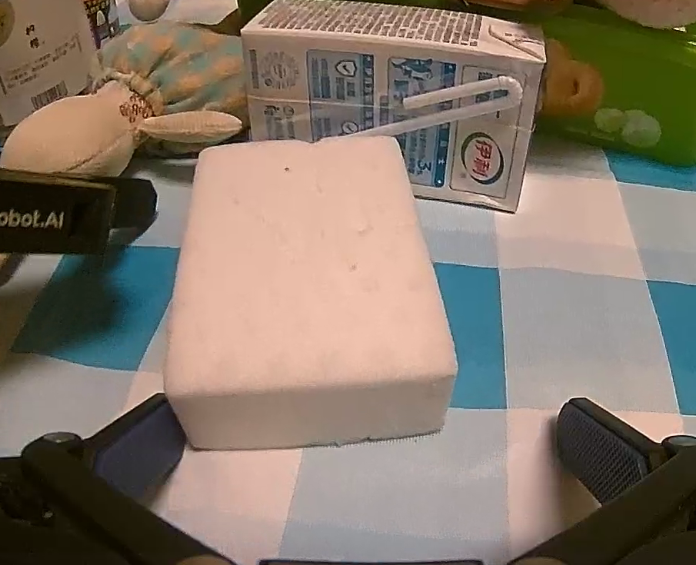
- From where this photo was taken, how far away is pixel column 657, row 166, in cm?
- Roughly 23 cm from the viewpoint.
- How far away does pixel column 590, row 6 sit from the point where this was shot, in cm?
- It's roughly 19 cm from the lens.
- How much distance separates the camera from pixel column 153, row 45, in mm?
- I'd estimate 213 mm.
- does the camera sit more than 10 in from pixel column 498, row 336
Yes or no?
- no
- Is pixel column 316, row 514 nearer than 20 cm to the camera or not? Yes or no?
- yes
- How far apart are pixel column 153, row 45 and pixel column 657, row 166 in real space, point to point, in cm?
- Around 23 cm.
